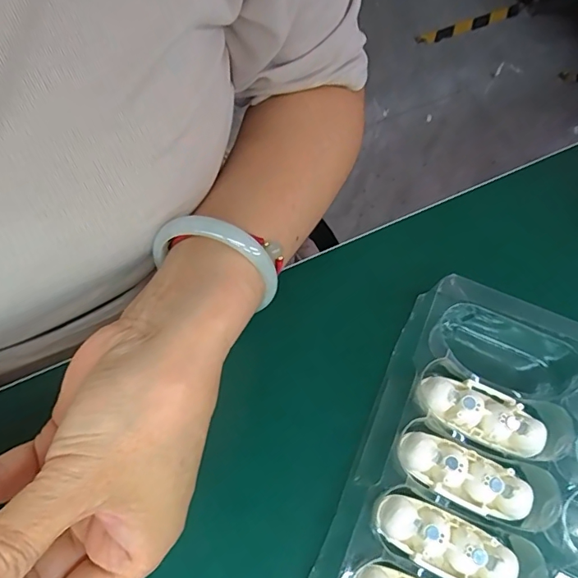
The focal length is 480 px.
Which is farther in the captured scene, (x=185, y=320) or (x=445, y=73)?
(x=445, y=73)

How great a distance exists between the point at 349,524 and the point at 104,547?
106 millimetres

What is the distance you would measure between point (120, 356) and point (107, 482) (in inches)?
1.66

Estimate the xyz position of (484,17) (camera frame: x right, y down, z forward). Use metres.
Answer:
(0.649, -0.899, 1.582)

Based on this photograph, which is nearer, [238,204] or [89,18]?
[89,18]

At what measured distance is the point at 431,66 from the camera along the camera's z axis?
151.0cm

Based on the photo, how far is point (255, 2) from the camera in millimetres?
201

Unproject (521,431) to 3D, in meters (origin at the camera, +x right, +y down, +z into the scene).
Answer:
(0.111, 0.068, 0.228)

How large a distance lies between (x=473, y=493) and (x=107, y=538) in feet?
0.521

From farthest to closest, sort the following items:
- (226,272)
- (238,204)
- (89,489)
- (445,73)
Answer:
(445,73)
(238,204)
(226,272)
(89,489)

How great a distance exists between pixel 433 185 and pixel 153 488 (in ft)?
3.827

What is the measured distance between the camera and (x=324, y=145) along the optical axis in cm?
26.1

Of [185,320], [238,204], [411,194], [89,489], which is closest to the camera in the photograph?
[89,489]

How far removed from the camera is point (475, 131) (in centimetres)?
133.7

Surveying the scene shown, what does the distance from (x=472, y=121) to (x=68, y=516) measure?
1440 mm

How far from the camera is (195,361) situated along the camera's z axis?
0.175 meters

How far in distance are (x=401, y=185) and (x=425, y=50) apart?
57.9cm

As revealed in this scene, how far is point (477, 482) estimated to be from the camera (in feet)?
0.720

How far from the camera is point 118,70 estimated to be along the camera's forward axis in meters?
0.170

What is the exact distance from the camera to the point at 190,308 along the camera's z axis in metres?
0.186

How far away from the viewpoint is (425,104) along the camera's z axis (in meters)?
1.409

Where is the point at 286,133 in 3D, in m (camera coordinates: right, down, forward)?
(-0.002, -0.082, 0.253)
